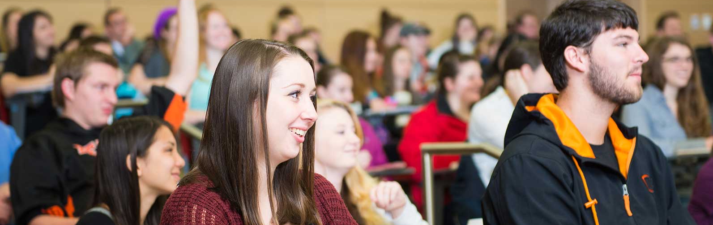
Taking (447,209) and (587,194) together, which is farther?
(447,209)

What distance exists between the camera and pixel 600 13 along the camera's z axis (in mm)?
1961

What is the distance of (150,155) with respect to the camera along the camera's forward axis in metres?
2.30

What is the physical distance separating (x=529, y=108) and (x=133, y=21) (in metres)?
6.26

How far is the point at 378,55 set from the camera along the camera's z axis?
6.51m

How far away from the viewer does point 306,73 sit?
1.61 m

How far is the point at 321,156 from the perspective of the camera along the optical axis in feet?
8.39

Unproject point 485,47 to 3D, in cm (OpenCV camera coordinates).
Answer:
(143, -72, 819)

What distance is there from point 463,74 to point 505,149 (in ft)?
8.43

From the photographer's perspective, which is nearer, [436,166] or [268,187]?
[268,187]

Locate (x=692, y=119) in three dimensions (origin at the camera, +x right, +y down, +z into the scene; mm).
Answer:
(1914, 42, 4201)

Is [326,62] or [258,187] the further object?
[326,62]

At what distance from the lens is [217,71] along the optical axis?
1.60 metres

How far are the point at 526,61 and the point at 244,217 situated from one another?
87.2 inches

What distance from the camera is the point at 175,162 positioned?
2.33m

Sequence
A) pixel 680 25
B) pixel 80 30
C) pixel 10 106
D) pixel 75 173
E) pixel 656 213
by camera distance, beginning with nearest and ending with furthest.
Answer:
pixel 656 213 → pixel 75 173 → pixel 10 106 → pixel 80 30 → pixel 680 25

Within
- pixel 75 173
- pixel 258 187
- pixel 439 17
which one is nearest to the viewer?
pixel 258 187

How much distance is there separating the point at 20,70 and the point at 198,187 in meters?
4.14

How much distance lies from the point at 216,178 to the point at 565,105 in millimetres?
997

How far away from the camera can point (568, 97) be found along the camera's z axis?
2024 mm

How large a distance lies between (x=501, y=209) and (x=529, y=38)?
5930 millimetres

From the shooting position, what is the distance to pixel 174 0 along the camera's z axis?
25.7ft

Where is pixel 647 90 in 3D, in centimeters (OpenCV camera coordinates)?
(161, -12, 407)
